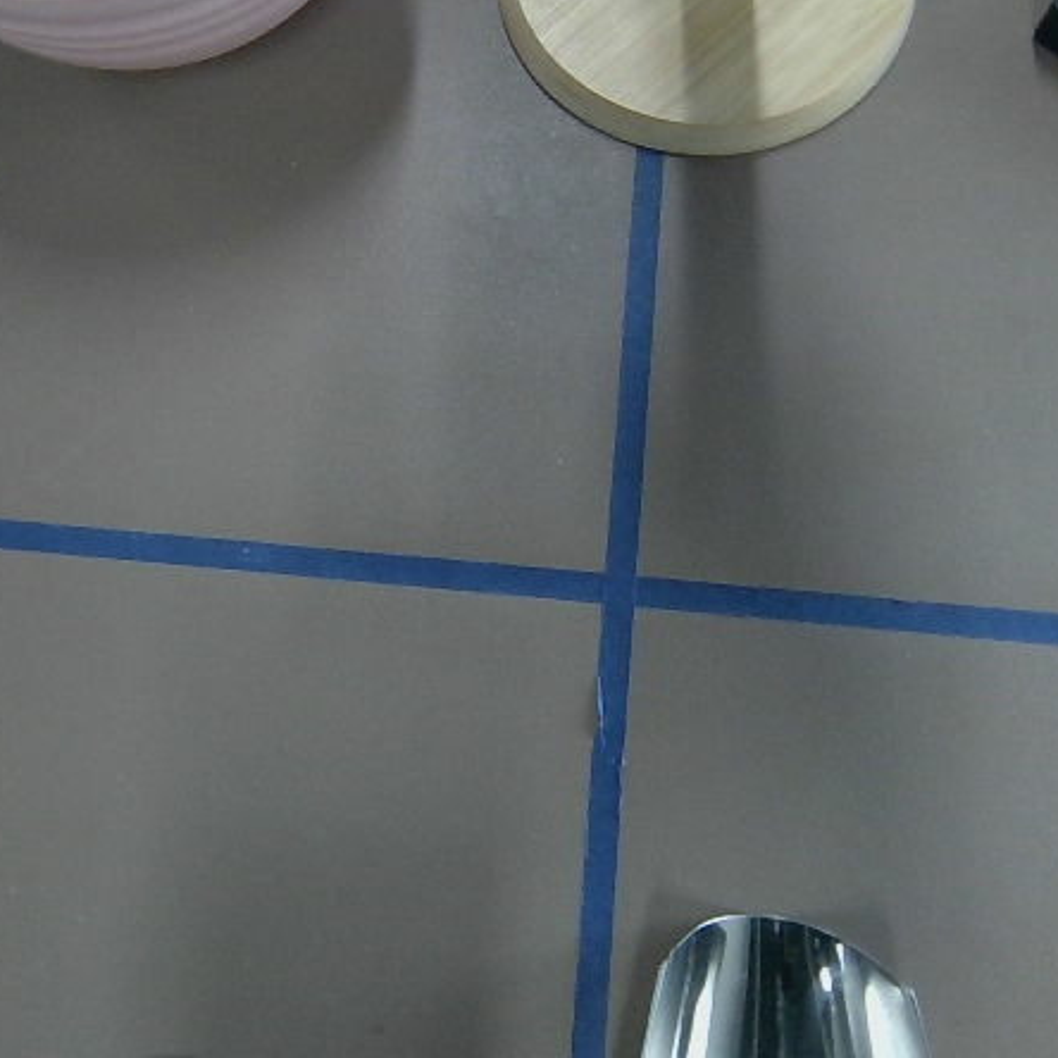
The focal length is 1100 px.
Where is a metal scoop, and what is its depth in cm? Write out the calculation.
Pixel: (756, 985)
Edge pixels: (656, 986), (904, 986)
Apparent span = 904 - 656 = 248 px
True span: about 7.1 cm
Depth = focal length * true span / apparent span = 1100 * 7.1 / 248 = 31.5 cm
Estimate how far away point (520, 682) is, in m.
0.35
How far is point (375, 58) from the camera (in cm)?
40.8
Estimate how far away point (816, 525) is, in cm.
35.7
